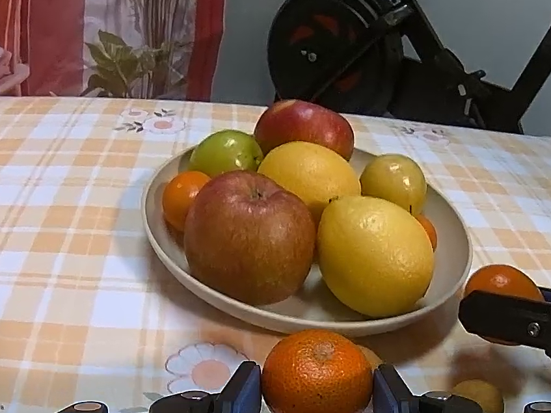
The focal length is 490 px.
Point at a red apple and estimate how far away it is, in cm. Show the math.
Position in the image: (250, 237)
Edge pixels: (190, 209), (310, 267)
Size in the image = sqrt((310 - 190)^2 + (267 - 209)^2) = 133 px
Real size: about 6.3 cm
Depth = focal length * real size / size in the image = 490 * 6.3 / 133 = 23.2 cm
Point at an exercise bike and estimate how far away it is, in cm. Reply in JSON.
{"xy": [336, 37], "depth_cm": 129.9}
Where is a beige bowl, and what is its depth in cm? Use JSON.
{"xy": [448, 278], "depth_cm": 26.6}
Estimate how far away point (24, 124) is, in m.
0.373
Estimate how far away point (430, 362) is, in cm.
24.0
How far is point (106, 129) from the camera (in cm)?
38.5
